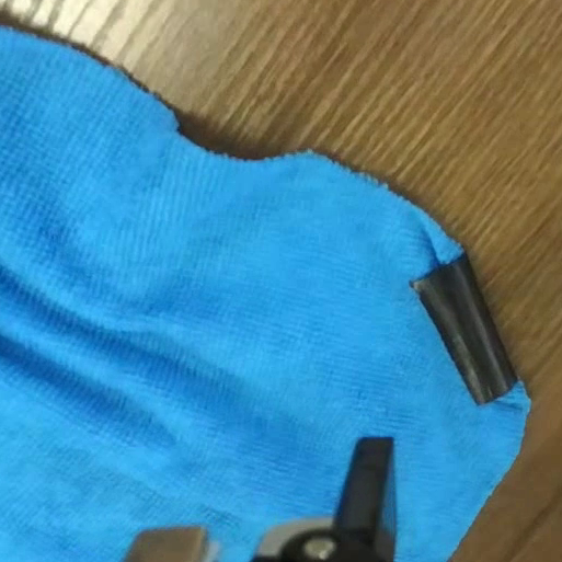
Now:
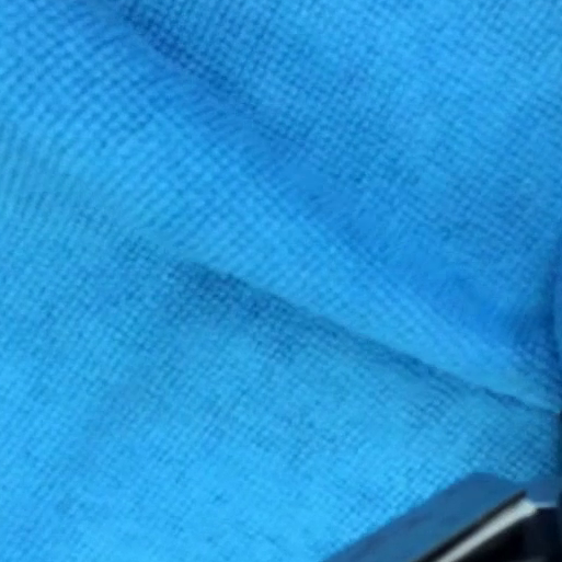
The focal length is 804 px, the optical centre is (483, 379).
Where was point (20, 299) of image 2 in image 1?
out of view
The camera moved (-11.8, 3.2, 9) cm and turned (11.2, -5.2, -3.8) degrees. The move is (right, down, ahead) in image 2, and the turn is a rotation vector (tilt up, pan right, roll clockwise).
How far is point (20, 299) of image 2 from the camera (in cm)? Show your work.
Match in image 1: out of view, so can't triangulate
Depth ~ 17.2 cm
